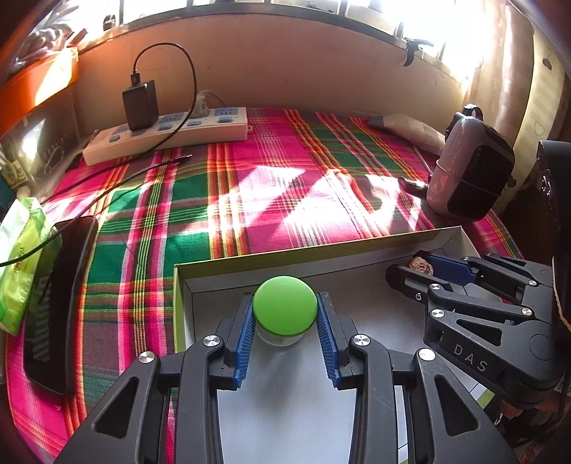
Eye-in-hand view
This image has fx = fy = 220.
**Question:** Which of the green-capped jar at pixel (284, 309) or the open box at pixel (303, 250) is the shorter distance from the camera?
**Answer:** The green-capped jar.

**Question:** Compute the depth of the plaid cloth at pixel (286, 200) in camera coordinates. A rough figure will do.
**Answer:** 0.20 m.

**Question:** The green-capped jar at pixel (284, 309) is how far from the open box at pixel (303, 250)? A rough figure will do.
**Answer:** 0.04 m.

**Question:** Camera distance of the surface at (213, 299)? A rough figure will do.
**Answer:** 0.13 m.

**Question:** Camera-to-surface at (207, 172) range? A rough figure will do.
**Answer:** 0.21 m.

**Question:** Which has more distance from the camera: the surface at (108, 236) or the surface at (392, 152)?
**Answer:** The surface at (392, 152).

